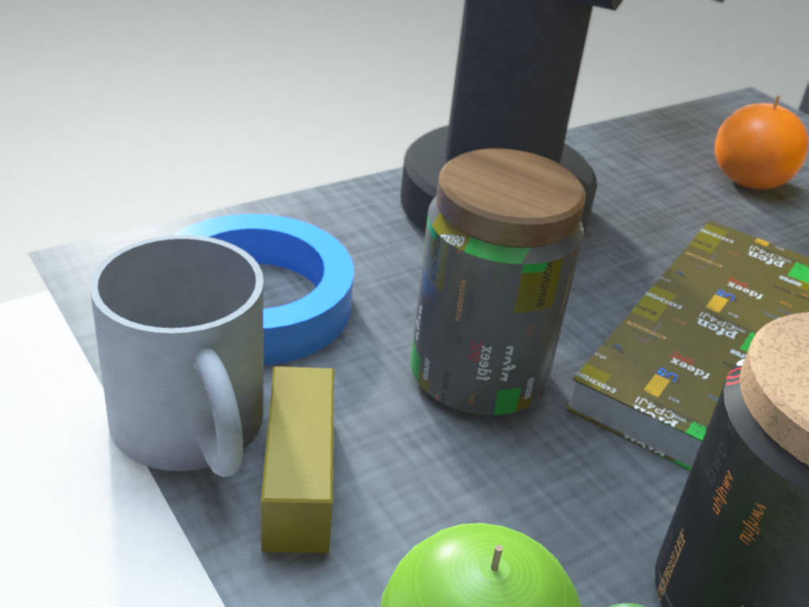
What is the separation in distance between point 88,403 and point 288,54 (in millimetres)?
2692

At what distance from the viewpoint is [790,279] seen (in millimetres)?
546

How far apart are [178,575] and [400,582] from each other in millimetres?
106

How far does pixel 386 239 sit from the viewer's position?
579 mm

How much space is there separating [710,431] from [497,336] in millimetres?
114

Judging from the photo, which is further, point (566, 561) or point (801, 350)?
point (566, 561)

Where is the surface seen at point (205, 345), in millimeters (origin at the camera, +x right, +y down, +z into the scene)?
(-80, 17, 376)

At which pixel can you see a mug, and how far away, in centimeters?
(176, 360), 37.6 centimeters

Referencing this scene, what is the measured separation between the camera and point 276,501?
1.194 feet

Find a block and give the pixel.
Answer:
[299,462]

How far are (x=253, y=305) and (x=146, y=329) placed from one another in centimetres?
4.5

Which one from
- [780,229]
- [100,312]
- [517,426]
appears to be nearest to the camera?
[100,312]

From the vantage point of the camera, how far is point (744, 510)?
1.033ft

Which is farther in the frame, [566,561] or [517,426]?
[517,426]

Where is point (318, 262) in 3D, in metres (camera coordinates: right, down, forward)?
(-0.047, -0.023, 0.521)

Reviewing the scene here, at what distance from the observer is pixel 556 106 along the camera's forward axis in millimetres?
546

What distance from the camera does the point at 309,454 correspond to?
38.4 centimetres

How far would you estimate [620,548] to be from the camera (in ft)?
1.315

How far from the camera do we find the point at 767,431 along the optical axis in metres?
0.303
